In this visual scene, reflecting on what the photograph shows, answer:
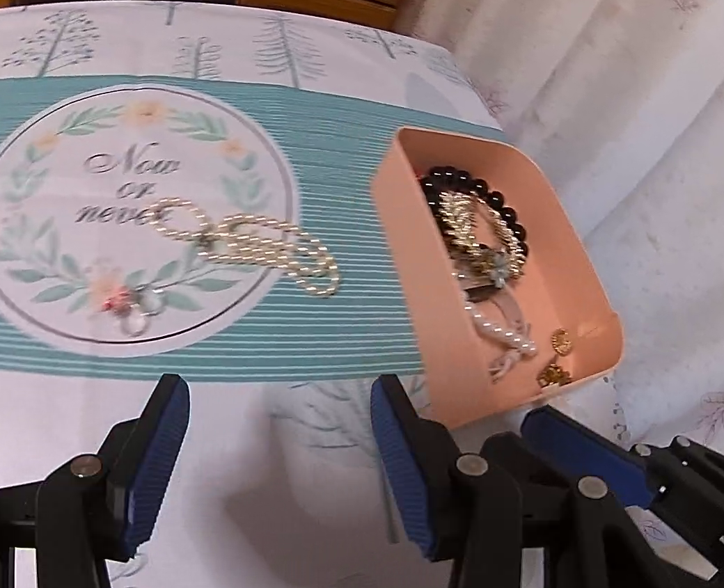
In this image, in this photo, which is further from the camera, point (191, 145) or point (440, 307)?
point (191, 145)

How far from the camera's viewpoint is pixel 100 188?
206 mm

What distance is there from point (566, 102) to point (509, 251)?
316 millimetres

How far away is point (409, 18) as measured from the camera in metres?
0.766

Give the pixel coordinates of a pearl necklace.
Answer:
[251,247]

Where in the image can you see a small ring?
(134, 321)

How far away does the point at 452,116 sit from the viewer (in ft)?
1.230

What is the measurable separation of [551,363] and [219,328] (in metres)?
0.202

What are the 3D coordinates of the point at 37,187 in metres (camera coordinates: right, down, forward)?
(-0.185, -0.061, 0.189)

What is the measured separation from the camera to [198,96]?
0.885 ft

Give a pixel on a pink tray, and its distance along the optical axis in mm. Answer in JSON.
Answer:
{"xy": [422, 316], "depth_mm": 232}

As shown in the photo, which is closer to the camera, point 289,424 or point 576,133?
point 289,424

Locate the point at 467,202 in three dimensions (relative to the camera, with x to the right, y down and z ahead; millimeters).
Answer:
(71, -59, 273)

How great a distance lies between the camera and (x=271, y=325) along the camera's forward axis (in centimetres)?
21.0

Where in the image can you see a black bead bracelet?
(479, 186)

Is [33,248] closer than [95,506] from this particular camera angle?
No

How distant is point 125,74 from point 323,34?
0.209 meters

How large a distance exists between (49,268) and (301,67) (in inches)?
10.43

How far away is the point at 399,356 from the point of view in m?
0.229

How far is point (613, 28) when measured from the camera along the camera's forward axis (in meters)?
0.360

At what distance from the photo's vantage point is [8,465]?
127 mm

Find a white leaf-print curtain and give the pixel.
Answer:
(676,38)
